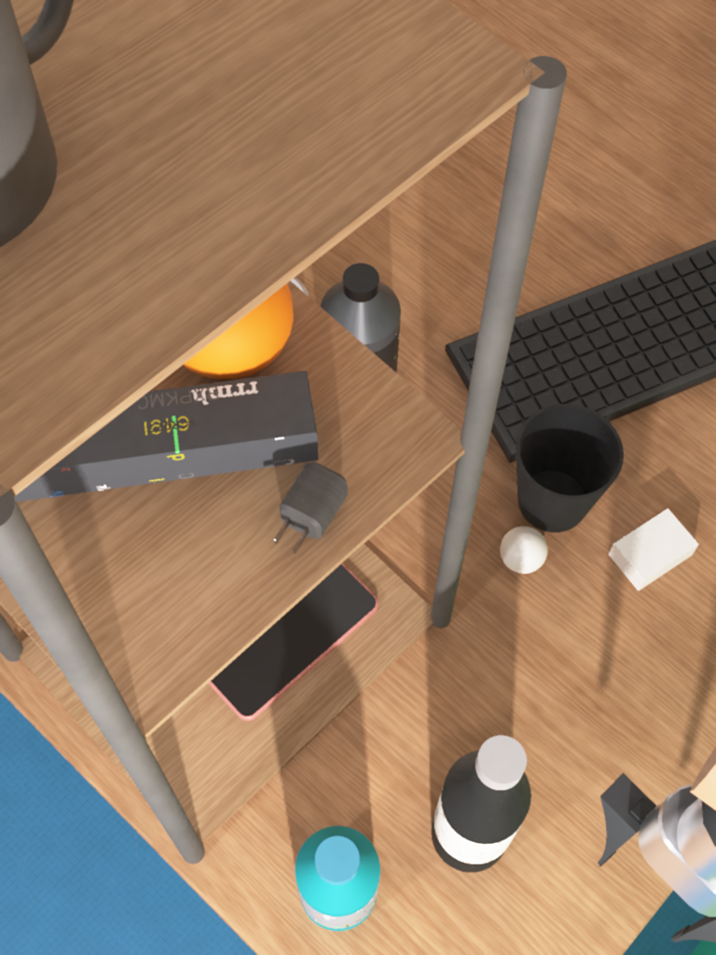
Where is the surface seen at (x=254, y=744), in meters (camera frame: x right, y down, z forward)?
(-0.083, 0.213, 1.008)

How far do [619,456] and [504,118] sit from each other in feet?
1.50

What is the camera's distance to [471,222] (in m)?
1.25

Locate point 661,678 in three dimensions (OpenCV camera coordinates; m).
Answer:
(0.250, 0.166, 1.041)

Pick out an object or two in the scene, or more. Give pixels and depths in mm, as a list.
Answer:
- cup [565,464]: 1111 mm

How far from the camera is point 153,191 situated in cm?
47.5

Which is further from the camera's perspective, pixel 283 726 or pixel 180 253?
pixel 283 726

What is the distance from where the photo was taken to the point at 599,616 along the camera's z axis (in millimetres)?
1065

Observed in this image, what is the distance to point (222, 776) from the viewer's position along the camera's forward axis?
1.00 meters

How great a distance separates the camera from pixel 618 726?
1.02m

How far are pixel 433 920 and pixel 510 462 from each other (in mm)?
396

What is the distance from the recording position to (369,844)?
0.89m

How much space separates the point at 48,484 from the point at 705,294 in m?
0.70

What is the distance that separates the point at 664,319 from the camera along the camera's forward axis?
1.18 metres

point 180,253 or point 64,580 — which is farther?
point 64,580

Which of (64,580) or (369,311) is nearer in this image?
(64,580)

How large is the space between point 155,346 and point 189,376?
0.36 meters

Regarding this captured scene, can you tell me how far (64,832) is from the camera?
1.89 meters
